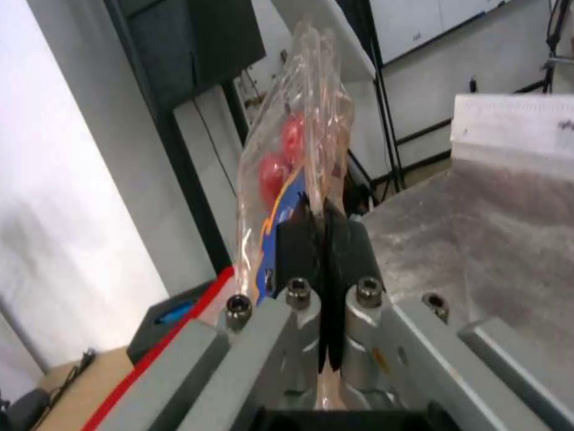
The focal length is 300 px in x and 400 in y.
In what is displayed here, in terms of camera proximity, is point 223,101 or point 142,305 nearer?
point 142,305

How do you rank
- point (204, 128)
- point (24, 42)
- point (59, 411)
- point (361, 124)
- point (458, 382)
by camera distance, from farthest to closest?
point (361, 124)
point (204, 128)
point (59, 411)
point (24, 42)
point (458, 382)

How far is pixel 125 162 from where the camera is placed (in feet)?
2.453

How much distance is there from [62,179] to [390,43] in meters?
2.282

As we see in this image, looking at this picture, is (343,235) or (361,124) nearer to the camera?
(343,235)

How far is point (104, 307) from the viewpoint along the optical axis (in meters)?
0.854

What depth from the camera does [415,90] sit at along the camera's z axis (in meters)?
2.665

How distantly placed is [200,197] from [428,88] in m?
2.502

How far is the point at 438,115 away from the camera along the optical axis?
2.718 m

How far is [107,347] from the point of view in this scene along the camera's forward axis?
0.912m

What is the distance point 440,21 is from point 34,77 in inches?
97.99

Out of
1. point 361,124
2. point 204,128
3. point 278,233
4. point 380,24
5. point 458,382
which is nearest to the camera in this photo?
point 458,382

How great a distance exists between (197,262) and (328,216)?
34.32 inches

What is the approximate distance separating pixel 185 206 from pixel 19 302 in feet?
1.782

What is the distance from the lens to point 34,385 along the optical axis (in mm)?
968

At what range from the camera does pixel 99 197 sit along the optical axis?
723mm

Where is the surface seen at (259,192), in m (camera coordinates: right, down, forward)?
(-0.014, -0.009, 0.158)

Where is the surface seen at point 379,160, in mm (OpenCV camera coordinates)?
(913, -408, 2944)

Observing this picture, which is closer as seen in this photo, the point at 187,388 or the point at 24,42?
the point at 187,388

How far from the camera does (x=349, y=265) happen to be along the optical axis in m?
0.104

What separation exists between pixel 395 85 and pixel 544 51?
1190mm

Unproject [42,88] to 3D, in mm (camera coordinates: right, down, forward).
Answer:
(-532, -207, 649)

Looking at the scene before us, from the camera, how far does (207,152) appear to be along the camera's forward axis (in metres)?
1.088
